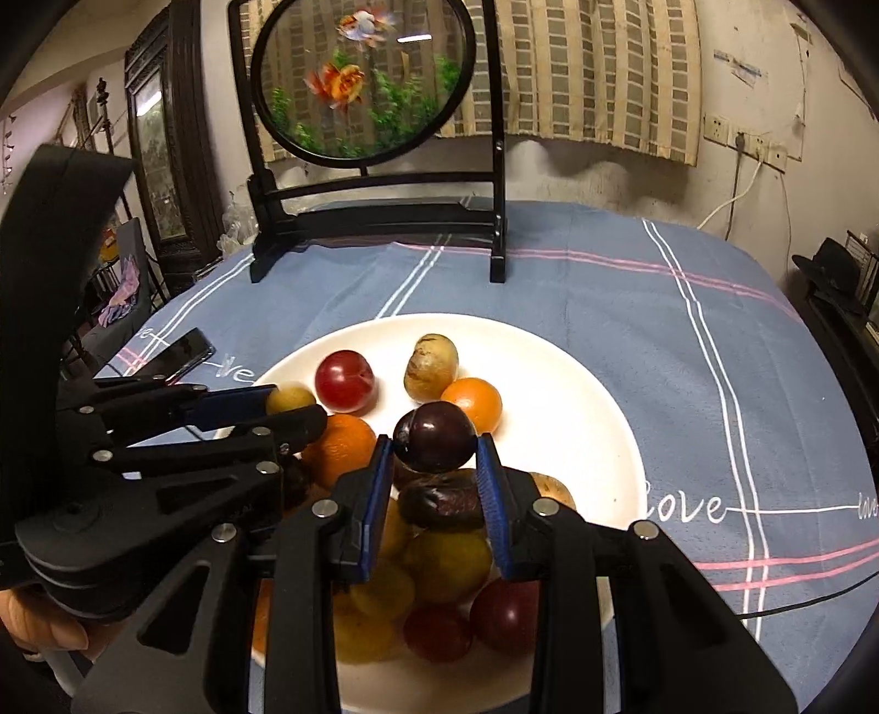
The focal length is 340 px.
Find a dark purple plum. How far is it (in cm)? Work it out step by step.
Position in the image: (434, 437)
Endpoints: (422, 405), (445, 472)
Span in pixels = sqrt((445 - 422)**2 + (472 - 405)**2) = 71 px
True span ~ 2.5 cm
Distance from the camera = focal length * true span / span in pixels = 340 * 2.5 / 71 = 12.0 cm
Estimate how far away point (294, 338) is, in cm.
30.4
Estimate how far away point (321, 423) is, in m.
0.15
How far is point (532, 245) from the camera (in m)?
0.40
